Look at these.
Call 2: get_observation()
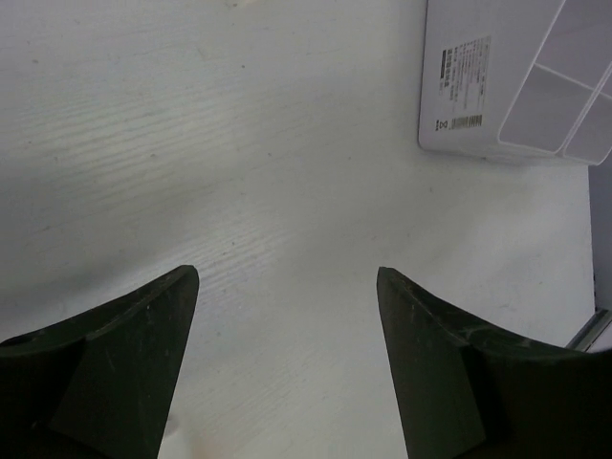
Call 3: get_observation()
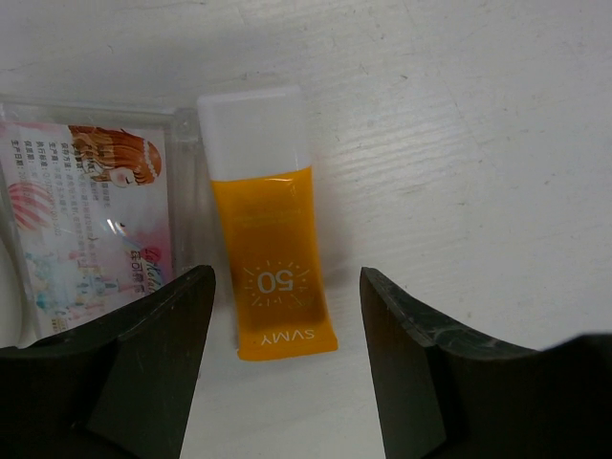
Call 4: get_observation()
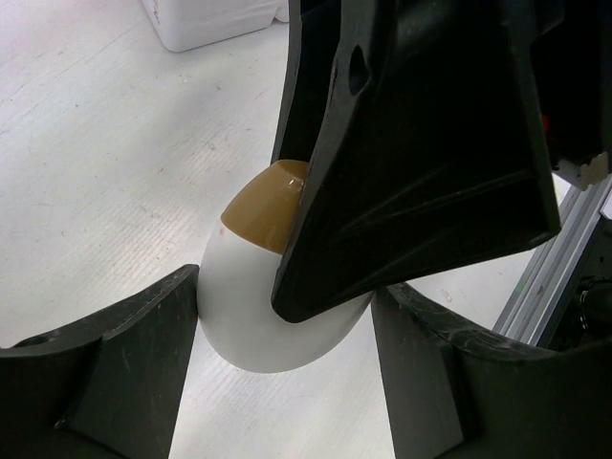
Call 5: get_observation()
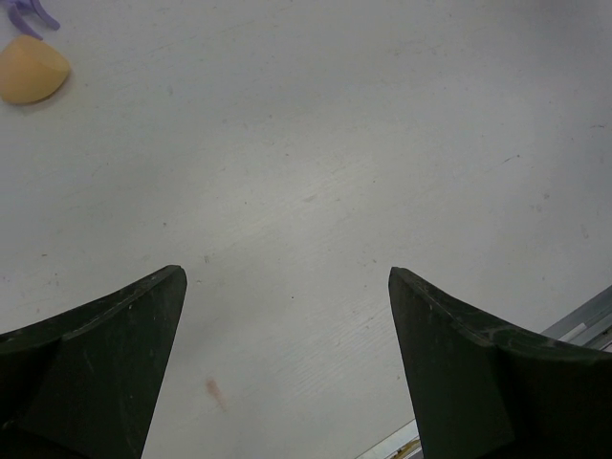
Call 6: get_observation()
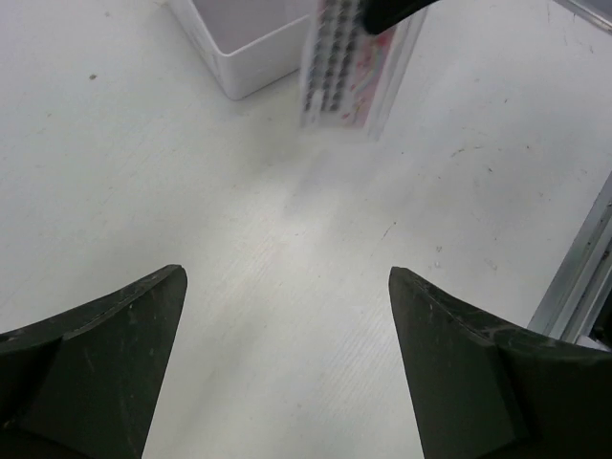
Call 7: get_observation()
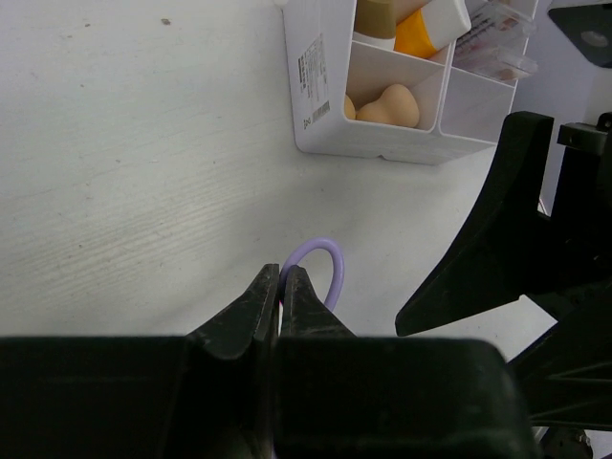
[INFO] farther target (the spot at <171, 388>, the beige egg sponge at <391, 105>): beige egg sponge at <391, 105>
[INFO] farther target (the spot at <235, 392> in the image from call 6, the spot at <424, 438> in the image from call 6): spot at <235, 392> in the image from call 6
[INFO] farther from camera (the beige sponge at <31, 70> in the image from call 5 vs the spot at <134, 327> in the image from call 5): beige sponge at <31, 70> in the image from call 5
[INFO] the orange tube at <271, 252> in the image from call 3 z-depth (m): 0.138
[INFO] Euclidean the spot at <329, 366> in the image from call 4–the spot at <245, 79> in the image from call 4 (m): 0.230
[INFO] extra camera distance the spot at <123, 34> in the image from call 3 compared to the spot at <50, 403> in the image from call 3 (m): 0.062
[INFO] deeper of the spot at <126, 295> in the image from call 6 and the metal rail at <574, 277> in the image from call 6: metal rail at <574, 277> in the image from call 6
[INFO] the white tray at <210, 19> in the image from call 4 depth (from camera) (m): 0.254
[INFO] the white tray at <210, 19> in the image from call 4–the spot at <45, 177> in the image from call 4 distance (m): 0.151
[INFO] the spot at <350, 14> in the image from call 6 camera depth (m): 0.188
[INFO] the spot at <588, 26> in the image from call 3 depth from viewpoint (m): 0.135
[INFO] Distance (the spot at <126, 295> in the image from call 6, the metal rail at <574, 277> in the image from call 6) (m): 0.402
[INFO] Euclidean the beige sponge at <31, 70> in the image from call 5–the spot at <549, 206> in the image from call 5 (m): 0.467
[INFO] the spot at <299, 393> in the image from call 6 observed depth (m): 0.320
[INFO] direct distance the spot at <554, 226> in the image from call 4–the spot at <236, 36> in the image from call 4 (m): 0.278
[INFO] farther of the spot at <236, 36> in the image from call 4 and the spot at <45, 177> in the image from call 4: spot at <236, 36> in the image from call 4
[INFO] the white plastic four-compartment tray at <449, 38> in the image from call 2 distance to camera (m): 0.286
